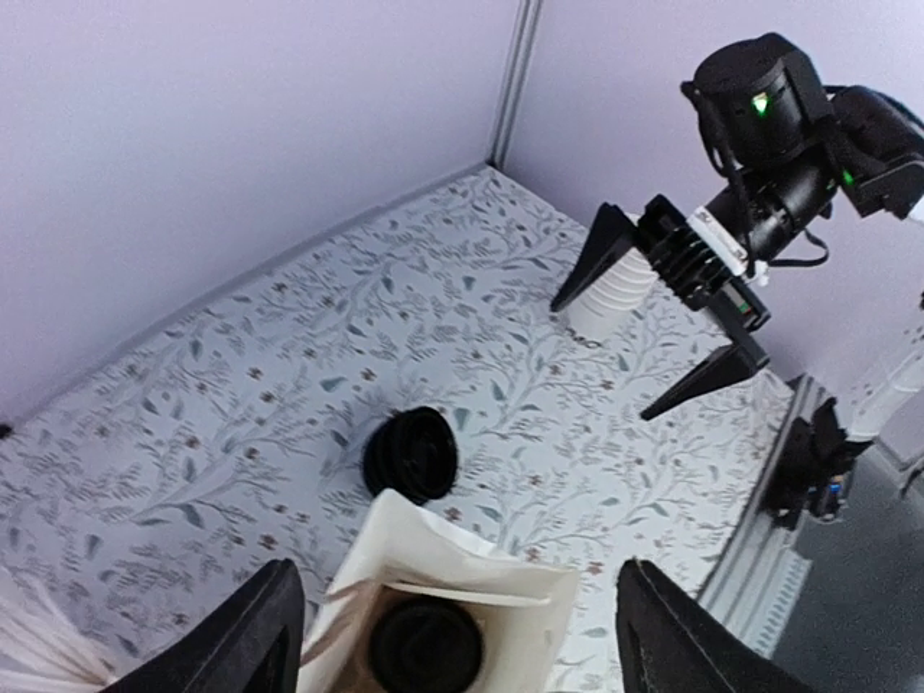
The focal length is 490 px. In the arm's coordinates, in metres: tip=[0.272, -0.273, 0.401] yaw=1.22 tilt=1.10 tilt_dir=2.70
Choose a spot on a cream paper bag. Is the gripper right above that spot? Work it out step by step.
Cream paper bag: at (409, 552)
Where the gripper would land: (389, 638)
Gap right in the image ≈ 0.004 m
Gap up in the image ≈ 0.045 m
Image right, in the arm's axes = (cos(yaw), sin(yaw)) = (cos(1.22), sin(1.22)) = (0.344, 0.939)
Image up, in the arm's axes = (-sin(yaw), cos(yaw)) = (-0.939, 0.344)
Move = gap right · image right + gap up · image up = 0.004 · (0.344, 0.939) + 0.045 · (-0.939, 0.344) = (-0.041, 0.019) m
New position = tip + move = (0.272, -0.273) + (-0.041, 0.019) = (0.231, -0.254) m
Length of the move = √((-0.041)² + 0.019²) = 0.045 m
Lined up (within 0.02 m)? 0.045 ≥ 0.02, so no
